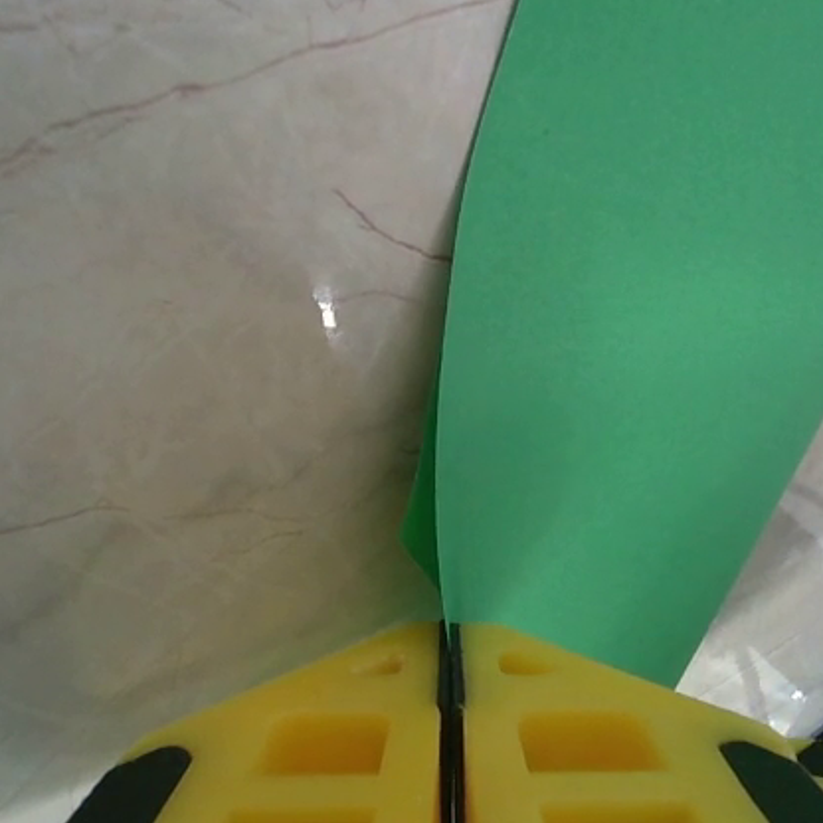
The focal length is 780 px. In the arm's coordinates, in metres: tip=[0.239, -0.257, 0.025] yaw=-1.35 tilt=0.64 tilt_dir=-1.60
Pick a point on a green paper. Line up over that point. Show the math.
Green paper: at (746, 86)
Spot straight below the gripper: (402, 608)
Gap right in the picture: about 0.047 m
Gap up in the picture: about 0.059 m
Picture right, in the arm's axes = (cos(yaw), sin(yaw)) = (cos(-1.35), sin(-1.35)) = (0.219, -0.976)
Picture up, in the arm's axes = (-sin(yaw), cos(yaw)) = (0.976, 0.219)
Move = gap right * picture right + gap up * picture up = 0.047 * (0.219, -0.976) + 0.059 * (0.976, 0.219) = (0.068, -0.033) m
New position = tip + move = (0.239, -0.257) + (0.068, -0.033) = (0.307, -0.290) m
Length of the move = sqrt(0.068^2 + (-0.033)^2) = 0.076 m
Lined up to begin with (within 0.02 m)? 0.076 >= 0.02, so no
